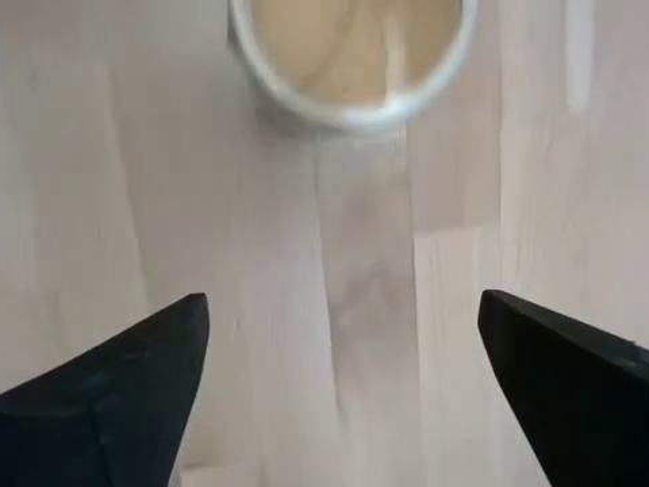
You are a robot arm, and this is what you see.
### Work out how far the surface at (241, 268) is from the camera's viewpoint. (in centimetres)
Roughly 22.5 cm.

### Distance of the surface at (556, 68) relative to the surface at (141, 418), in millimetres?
Best guess: 238 mm.

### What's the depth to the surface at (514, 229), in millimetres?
I'd estimate 236 mm.

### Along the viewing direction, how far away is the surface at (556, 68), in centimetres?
22.2 cm from the camera.

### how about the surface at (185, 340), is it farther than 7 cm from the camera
Yes.

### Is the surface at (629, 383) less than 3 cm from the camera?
No.

